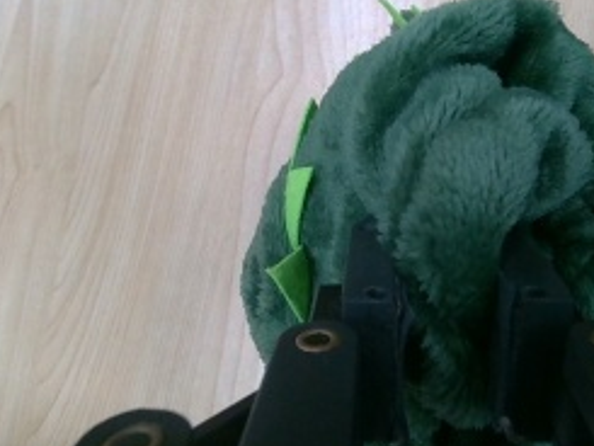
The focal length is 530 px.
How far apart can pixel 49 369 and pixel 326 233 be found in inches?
10.47

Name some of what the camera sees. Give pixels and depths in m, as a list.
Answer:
- plush (498,229): 0.079 m

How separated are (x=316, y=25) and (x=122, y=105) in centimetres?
11.8

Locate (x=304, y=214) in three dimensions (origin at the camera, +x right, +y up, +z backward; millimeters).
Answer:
(2, 2, -111)

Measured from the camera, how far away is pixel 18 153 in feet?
1.080

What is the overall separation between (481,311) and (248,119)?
0.761 ft

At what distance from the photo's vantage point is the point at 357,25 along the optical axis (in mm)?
284

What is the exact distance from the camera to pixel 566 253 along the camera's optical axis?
95mm

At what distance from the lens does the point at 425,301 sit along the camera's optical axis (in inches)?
3.31

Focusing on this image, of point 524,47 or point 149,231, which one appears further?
point 149,231

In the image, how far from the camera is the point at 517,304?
0.072 m

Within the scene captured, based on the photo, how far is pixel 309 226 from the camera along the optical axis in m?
0.111

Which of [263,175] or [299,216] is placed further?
[263,175]

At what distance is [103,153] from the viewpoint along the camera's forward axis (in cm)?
31.6

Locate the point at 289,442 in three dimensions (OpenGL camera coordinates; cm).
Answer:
(-0.1, -2.3, -5.5)

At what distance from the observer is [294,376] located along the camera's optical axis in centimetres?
6.5

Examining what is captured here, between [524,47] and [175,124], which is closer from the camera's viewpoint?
[524,47]

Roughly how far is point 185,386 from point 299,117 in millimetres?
159
